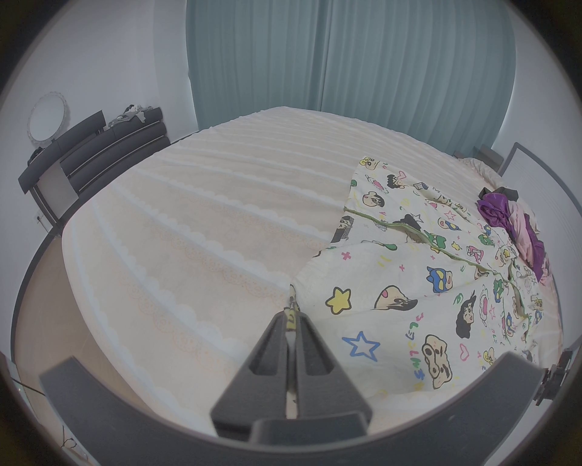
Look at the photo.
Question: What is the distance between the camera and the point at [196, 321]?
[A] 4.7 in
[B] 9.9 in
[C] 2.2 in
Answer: A

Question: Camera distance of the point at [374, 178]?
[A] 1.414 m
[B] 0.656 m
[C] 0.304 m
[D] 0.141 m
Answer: C

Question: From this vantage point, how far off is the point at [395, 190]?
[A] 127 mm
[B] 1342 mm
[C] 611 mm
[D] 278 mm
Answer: D

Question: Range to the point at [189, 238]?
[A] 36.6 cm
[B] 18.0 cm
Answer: B

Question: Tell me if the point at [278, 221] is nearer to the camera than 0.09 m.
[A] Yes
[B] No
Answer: B

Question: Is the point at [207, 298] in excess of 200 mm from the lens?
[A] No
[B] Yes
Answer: A

